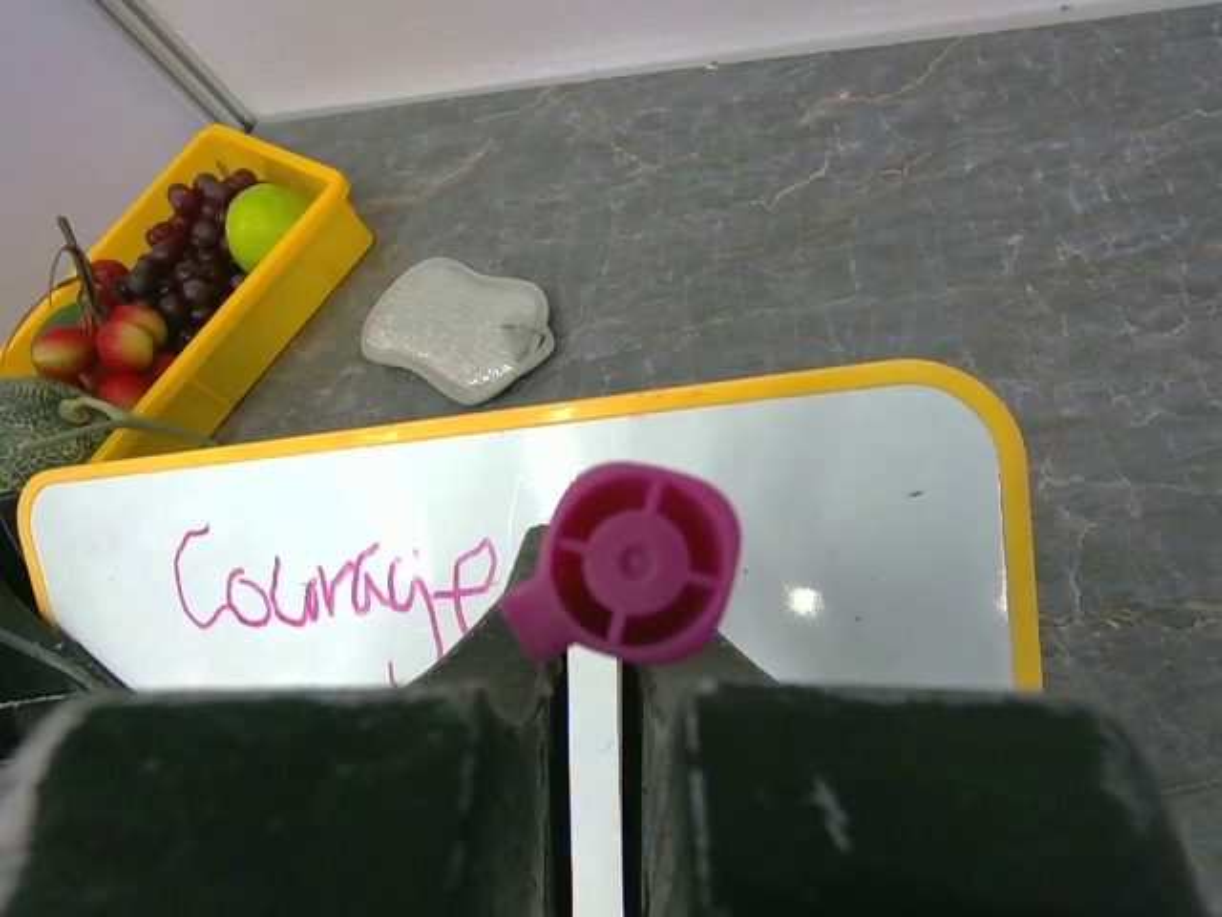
Q: For a two-finger grasp, how wide is the magenta marker? I need it in millimetres. Number only.
A: 20
Q: Could you check which is nearer to the camera, the yellow plastic fruit tray or the magenta marker?
A: magenta marker
